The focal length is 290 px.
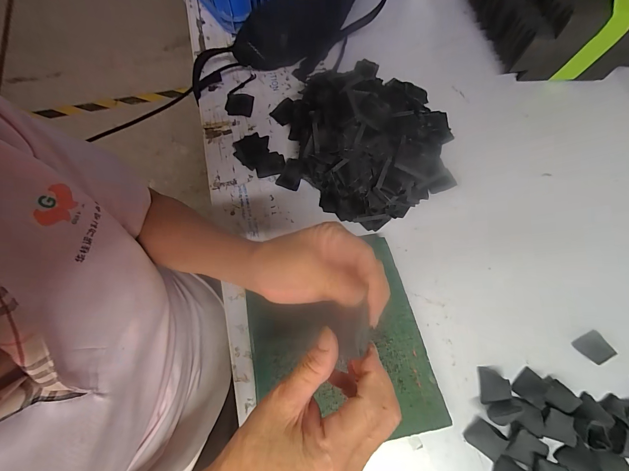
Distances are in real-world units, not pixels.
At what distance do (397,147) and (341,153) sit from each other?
0.274 ft

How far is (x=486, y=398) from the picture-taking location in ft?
1.290

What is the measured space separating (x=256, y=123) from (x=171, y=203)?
0.292m

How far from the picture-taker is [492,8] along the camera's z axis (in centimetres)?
59.0

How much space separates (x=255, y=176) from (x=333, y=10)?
0.365 meters

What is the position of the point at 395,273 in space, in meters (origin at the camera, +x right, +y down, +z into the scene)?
(0.122, 0.057, 0.431)

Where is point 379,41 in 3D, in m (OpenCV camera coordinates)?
(0.146, -0.438, 0.646)

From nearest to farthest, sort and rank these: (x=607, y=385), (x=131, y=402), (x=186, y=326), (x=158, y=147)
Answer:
(x=131, y=402) < (x=186, y=326) < (x=607, y=385) < (x=158, y=147)

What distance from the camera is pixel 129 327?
259mm

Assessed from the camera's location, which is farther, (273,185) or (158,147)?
(158,147)

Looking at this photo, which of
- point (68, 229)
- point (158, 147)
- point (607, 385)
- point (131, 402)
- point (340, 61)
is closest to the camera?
point (68, 229)

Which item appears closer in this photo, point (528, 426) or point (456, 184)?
point (528, 426)

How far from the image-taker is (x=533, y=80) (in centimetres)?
60.2

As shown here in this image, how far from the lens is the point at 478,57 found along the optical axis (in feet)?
2.069

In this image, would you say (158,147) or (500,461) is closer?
(500,461)

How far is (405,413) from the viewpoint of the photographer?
371 millimetres

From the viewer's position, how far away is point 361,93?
1.441ft

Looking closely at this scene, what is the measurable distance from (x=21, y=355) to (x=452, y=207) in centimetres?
54.4

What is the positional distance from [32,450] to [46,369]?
0.173 feet

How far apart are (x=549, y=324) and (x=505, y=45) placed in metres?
0.552

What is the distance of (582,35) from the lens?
1.626ft

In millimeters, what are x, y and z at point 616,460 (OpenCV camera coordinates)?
(386, 288, 366)

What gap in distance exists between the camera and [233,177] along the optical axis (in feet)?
1.681
